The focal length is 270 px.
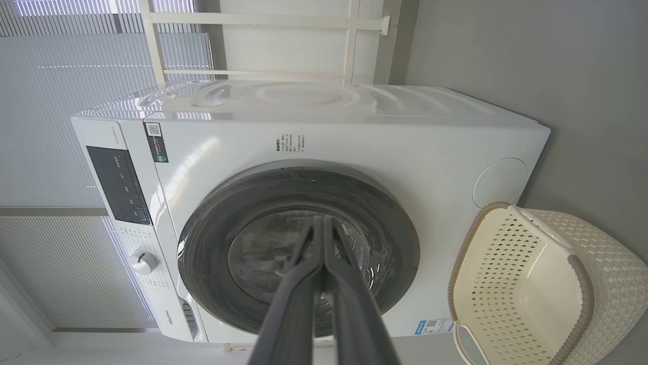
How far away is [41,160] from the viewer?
1.424 metres

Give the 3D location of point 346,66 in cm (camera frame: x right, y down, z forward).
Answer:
(10.4, -55.4, 131.5)

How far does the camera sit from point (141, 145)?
0.420 m

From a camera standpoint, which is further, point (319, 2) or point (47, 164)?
point (47, 164)

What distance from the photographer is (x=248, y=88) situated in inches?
28.11

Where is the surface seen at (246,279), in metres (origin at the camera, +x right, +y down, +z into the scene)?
(-0.176, 0.219, 0.574)

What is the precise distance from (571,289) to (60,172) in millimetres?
2257

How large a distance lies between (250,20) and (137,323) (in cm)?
235.6

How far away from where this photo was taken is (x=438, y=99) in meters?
0.659

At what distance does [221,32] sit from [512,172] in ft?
4.459

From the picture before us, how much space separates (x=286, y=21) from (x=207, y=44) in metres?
0.420

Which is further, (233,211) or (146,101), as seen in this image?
(146,101)

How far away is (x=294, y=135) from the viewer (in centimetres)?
43.7

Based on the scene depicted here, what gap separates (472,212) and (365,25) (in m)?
1.041

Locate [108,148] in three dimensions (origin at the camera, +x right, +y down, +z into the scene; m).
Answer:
(-0.357, -0.057, 0.419)

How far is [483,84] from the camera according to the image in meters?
0.690

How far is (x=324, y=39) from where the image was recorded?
1314mm

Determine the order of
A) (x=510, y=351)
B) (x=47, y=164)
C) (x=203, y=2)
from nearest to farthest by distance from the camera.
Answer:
(x=510, y=351)
(x=203, y=2)
(x=47, y=164)

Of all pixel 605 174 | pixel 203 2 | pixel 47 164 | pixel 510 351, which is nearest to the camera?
pixel 605 174

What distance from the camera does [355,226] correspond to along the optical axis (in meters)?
0.518

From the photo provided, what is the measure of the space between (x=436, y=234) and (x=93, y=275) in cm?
231.7

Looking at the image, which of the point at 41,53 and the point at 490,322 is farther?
the point at 41,53

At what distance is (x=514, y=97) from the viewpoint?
1.925ft
